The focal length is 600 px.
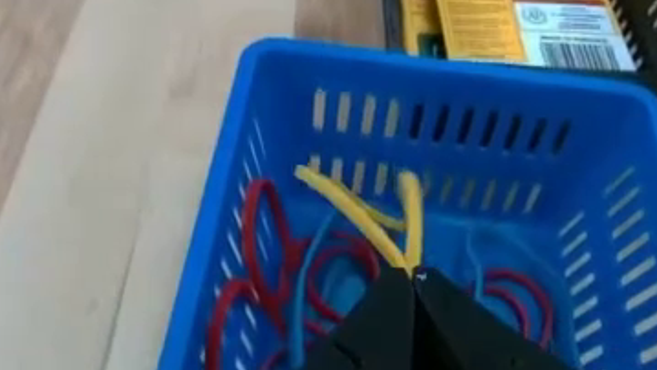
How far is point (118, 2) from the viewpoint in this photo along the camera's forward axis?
0.250 m

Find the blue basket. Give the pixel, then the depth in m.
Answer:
[246, 149], 0.149 m

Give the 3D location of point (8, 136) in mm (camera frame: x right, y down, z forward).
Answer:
(-110, -17, 209)

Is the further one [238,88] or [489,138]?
[489,138]

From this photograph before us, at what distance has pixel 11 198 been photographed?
0.194 meters

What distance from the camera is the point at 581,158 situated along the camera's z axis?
173 millimetres

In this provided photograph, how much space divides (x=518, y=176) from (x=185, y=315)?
11.2cm

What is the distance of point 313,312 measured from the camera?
17.1cm

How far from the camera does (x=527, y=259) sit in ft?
0.618

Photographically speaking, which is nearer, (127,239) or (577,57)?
(127,239)

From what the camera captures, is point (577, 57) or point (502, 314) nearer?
point (502, 314)

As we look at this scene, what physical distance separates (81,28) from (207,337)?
167 millimetres

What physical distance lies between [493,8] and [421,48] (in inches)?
1.25

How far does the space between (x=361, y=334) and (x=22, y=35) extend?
21.7 centimetres

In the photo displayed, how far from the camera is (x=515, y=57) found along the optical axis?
0.212 metres

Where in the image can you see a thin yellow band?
[361,209]

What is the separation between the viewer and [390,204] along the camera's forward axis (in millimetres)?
195

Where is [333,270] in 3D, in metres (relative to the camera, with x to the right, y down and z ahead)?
(0.002, 0.026, 0.182)

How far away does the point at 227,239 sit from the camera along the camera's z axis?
0.445 ft
